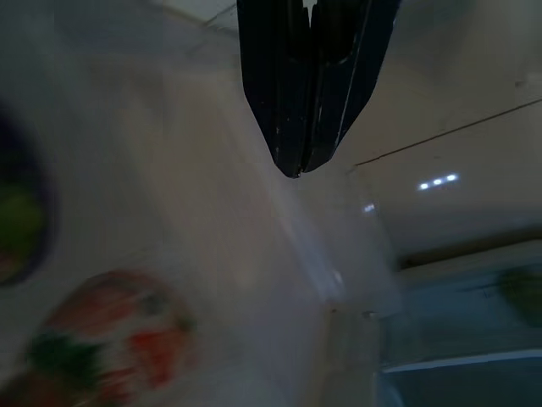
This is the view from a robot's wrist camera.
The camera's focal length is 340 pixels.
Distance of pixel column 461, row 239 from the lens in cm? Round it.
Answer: 95 centimetres
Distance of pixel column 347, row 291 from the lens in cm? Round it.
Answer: 86 centimetres
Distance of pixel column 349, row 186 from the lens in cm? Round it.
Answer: 88 centimetres
